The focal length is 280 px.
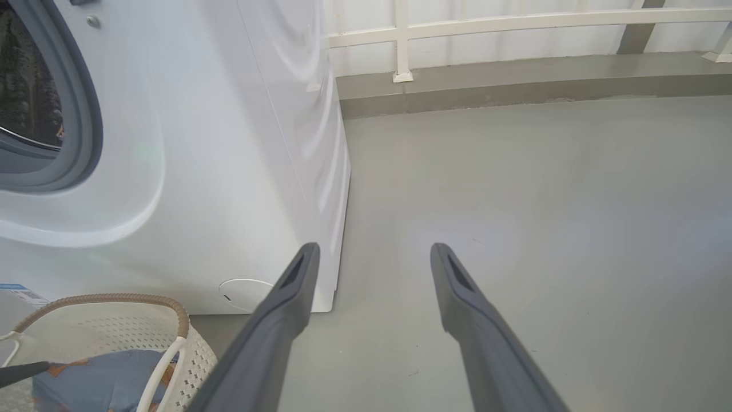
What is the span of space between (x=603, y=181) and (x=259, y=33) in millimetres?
722

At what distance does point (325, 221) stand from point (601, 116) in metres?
0.874

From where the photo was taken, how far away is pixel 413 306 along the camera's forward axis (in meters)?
0.457

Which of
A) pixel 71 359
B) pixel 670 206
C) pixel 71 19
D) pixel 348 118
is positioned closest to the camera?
pixel 71 19

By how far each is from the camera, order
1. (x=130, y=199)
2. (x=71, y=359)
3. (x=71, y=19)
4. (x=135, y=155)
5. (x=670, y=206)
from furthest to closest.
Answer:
(x=670, y=206) → (x=71, y=359) → (x=130, y=199) → (x=135, y=155) → (x=71, y=19)

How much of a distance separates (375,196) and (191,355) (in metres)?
0.448

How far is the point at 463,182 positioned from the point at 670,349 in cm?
43.3

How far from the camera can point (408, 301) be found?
464mm

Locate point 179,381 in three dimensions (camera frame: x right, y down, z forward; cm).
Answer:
(-20.8, 19.8, 30.6)

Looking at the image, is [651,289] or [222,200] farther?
[651,289]

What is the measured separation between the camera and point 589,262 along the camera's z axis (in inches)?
18.47

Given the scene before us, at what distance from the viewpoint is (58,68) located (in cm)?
21.1

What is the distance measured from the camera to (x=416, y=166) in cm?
72.1

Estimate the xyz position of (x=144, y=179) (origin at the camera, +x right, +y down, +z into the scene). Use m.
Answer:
(-0.229, -0.026, 0.286)

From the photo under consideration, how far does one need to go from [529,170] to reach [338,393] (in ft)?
2.002

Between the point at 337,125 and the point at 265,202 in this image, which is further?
the point at 337,125

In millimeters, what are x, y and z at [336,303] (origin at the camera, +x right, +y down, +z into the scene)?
(-48, 167, 477)

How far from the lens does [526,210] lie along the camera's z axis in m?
0.572

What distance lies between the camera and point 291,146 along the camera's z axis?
0.303 meters

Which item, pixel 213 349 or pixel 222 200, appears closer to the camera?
pixel 222 200

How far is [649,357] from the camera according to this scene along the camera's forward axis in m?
0.356

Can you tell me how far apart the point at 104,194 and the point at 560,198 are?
75.8 centimetres

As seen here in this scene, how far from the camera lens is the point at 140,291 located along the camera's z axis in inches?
16.52
